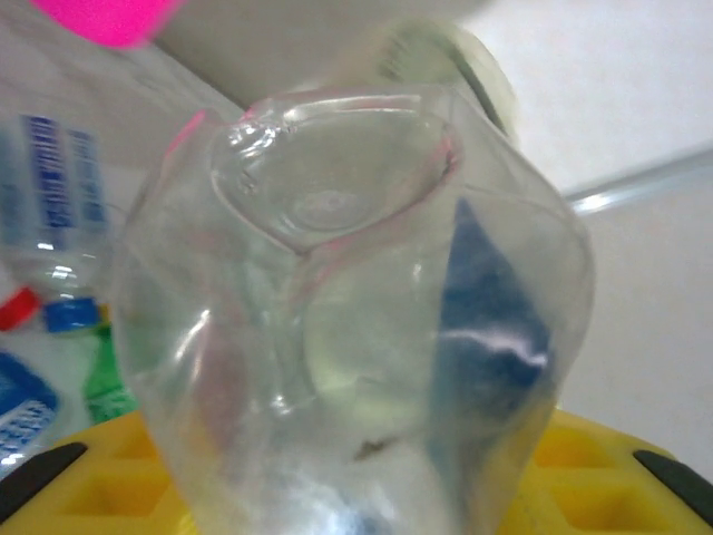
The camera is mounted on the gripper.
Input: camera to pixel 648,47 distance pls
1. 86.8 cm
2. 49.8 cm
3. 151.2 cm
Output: 2. 49.8 cm
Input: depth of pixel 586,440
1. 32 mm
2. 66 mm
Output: 2. 66 mm
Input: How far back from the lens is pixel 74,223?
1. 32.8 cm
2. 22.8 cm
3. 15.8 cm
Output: 1. 32.8 cm
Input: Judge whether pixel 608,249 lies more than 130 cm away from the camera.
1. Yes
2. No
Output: 2. No
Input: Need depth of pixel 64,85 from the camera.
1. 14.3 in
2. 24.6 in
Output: 1. 14.3 in
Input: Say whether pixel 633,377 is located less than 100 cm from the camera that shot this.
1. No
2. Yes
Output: 2. Yes
